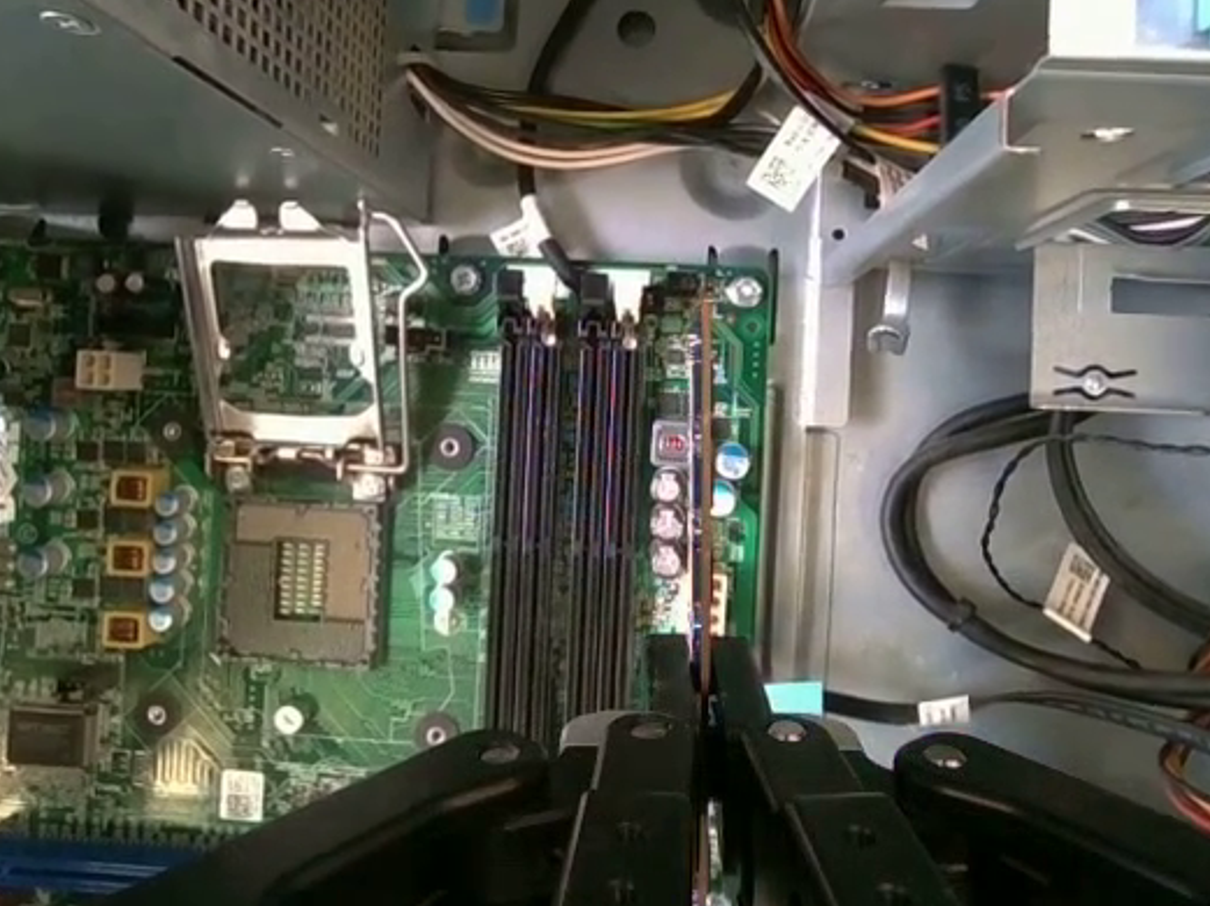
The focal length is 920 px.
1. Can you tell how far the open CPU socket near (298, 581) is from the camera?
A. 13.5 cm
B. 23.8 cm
B
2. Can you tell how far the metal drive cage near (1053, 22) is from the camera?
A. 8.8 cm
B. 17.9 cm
A
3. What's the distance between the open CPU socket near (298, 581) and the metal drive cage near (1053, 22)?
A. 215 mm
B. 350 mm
A
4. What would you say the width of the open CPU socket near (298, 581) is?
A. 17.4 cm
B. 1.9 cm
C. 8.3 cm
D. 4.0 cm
D
